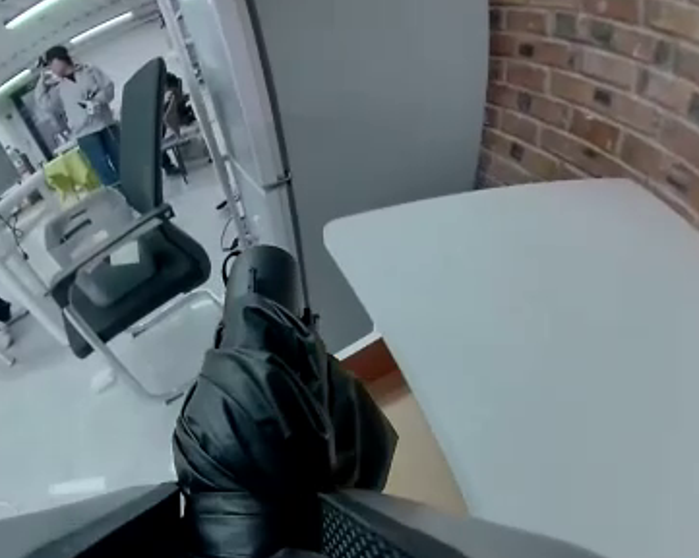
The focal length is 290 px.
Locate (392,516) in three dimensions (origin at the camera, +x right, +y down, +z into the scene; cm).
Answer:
(1.8, 6.8, 7.3)

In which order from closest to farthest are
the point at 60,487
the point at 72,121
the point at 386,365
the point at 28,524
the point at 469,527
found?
the point at 28,524 → the point at 469,527 → the point at 386,365 → the point at 60,487 → the point at 72,121

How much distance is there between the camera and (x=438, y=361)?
190 mm

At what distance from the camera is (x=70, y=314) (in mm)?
479

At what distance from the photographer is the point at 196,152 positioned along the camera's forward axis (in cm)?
273.9

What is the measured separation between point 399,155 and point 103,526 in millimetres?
712

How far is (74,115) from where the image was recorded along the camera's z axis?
5.932ft

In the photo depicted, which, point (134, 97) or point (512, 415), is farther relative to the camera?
point (134, 97)

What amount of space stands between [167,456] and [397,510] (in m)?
1.041

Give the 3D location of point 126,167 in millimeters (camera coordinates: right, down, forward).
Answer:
(-656, -392, 734)

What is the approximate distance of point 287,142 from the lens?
20.38 inches

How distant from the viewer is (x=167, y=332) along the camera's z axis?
113.0 centimetres

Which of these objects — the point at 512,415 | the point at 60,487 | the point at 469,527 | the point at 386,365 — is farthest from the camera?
the point at 60,487

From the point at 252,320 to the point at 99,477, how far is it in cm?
116.9

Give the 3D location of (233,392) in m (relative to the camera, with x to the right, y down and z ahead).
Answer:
(-0.036, 0.036, 0.084)

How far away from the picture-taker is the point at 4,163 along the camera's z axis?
0.755 metres

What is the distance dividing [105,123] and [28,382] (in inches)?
90.15

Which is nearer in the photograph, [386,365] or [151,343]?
[386,365]

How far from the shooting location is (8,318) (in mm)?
1064

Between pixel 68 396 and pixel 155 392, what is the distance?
47.2 centimetres

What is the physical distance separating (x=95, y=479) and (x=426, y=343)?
3.897 feet

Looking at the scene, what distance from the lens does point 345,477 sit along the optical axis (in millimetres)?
98

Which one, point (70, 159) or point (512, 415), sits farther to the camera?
point (70, 159)
